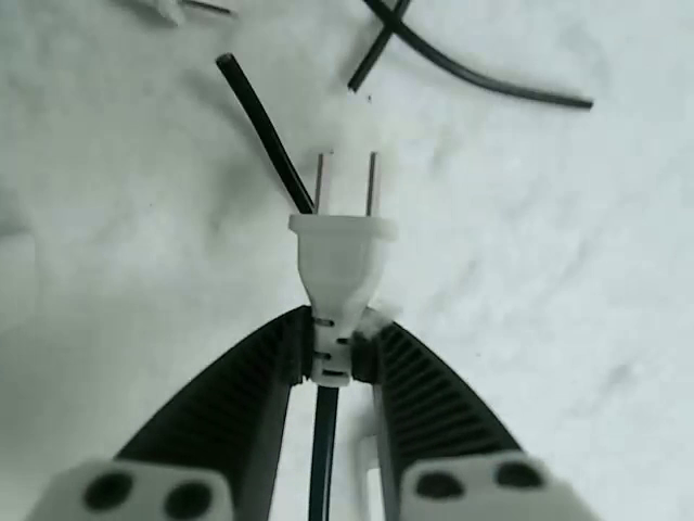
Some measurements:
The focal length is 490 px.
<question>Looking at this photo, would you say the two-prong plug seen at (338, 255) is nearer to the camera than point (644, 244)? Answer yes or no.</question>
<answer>Yes.</answer>
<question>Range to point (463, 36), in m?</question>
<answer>The camera is 0.142 m from point (463, 36).</answer>
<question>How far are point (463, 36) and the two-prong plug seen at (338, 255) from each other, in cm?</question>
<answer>7.7 cm or so.</answer>
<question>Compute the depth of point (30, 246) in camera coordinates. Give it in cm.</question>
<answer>Roughly 15.5 cm from the viewpoint.</answer>
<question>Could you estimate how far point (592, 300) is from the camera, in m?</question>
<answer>I'd say 0.167 m.</answer>
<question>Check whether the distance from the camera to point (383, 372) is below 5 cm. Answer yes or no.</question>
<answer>No.</answer>
